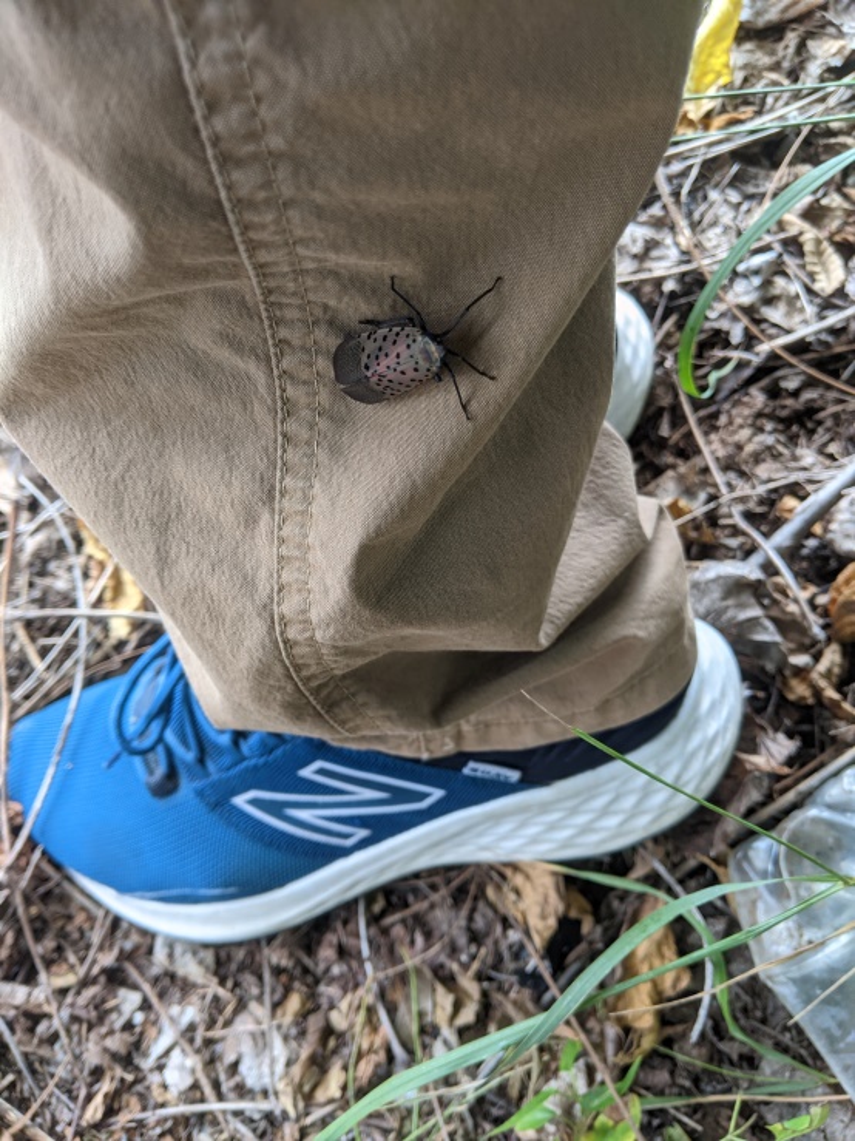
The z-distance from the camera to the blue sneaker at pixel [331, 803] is 52.1 cm.
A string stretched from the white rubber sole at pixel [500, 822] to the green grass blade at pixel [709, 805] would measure 14.2 cm.
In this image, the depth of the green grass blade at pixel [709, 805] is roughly 40.8 cm.
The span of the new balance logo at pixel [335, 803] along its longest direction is 8.3 cm.
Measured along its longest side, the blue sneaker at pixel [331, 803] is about 28.4 cm.
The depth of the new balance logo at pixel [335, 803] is 52.1 cm.
